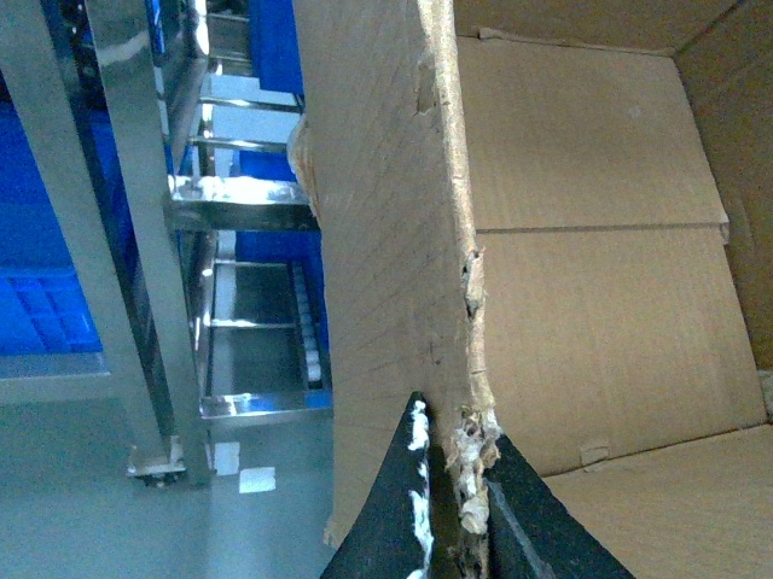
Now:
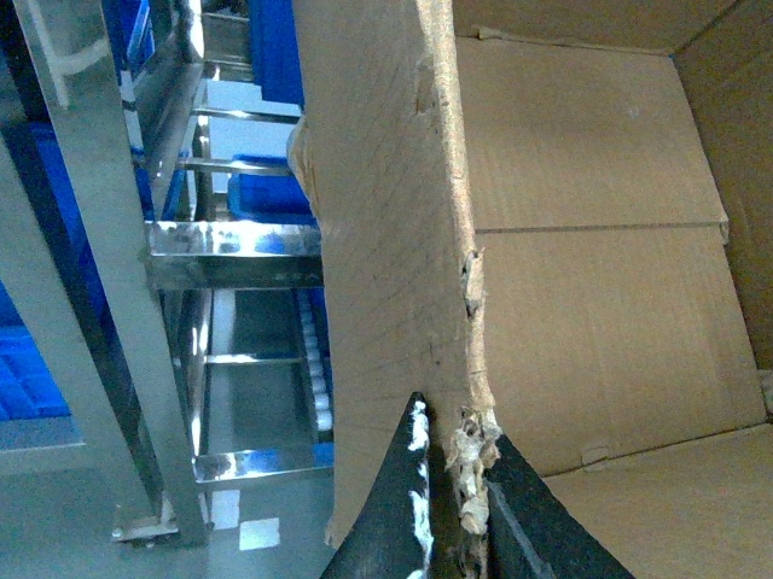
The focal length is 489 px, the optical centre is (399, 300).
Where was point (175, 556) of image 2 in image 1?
[183, 496]
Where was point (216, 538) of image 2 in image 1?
[218, 482]
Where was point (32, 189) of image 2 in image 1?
[84, 143]
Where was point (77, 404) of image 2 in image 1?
[107, 335]
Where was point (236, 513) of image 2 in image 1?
[236, 462]
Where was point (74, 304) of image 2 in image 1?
[109, 241]
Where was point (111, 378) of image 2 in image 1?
[134, 312]
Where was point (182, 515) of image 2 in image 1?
[189, 452]
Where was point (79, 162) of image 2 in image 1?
[121, 121]
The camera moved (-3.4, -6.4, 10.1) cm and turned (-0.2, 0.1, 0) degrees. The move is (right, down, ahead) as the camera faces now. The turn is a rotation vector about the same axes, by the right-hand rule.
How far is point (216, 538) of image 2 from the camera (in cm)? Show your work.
In image 1: (218, 482)
Lens distortion: small
Corrected for the turn = (218, 482) rotated by (0.2, -0.1, 0) degrees = (217, 480)
Parallax in y = 480 − 538 = -58 px
Pixels from centre = 480 − 300 = 180 px
Depth = (focal length × move down − pixels from centre × move ahead) ÷ parallax = (489 × (-6.4) − 180 × 10.1) ÷ (-58) = (-3129.6 − 1818) ÷ (-58) = -4947.6 ÷ (-58) = 85.3 cm
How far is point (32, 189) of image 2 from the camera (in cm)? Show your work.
In image 1: (84, 143)
Lens distortion: small
Corrected for the turn = (84, 143) rotated by (0.2, -0.1, 0) degrees = (82, 141)
Parallax in x = 82 − 32 = 50 px
Pixels from centre = 82 − 399 = -317 px
Depth = (focal length × move right − pixels from centre × move ahead) ÷ parallax = (489 × (-3.4) − (-317) × 10.1) ÷ 50 = (-1662.6 − (-3201.7)) ÷ 50 = 1539.1 ÷ 50 = 30.8 cm
